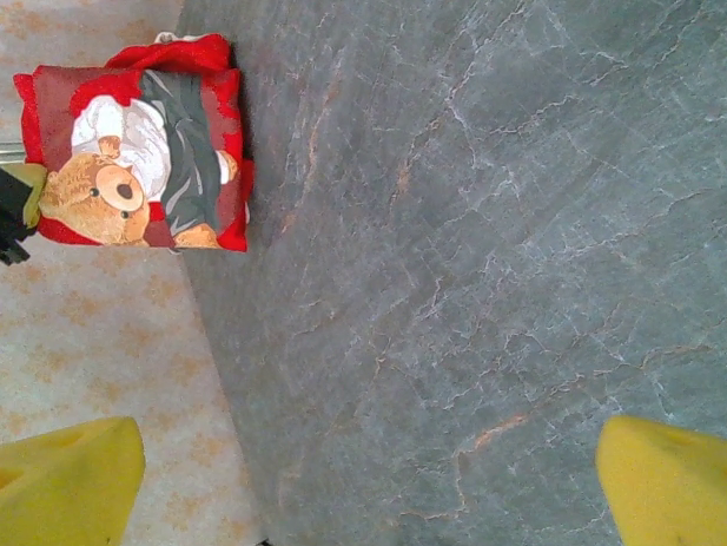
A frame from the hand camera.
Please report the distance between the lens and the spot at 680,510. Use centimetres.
7.1 centimetres
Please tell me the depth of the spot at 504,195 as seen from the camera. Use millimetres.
250 millimetres
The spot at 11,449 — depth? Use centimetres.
7.7 centimetres
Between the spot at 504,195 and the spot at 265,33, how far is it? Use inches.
11.3 inches
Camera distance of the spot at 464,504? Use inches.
13.0 inches
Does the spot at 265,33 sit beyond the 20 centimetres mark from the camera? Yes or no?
yes
